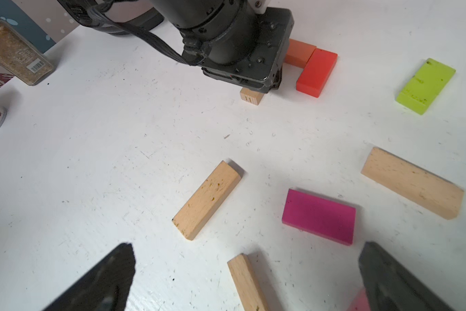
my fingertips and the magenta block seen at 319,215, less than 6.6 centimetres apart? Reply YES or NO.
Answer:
NO
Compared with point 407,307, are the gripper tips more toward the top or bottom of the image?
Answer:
The gripper tips are nearer the top of the image than point 407,307.
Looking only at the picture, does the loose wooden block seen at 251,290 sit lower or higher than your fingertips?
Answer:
The loose wooden block seen at 251,290 is lower in the picture.
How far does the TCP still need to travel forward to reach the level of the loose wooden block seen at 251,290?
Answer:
4.3 centimetres in the pointing direction.
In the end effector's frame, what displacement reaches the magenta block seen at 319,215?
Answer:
Move 6.3 centimetres to the right, 7.3 centimetres down and 8.8 centimetres forward.
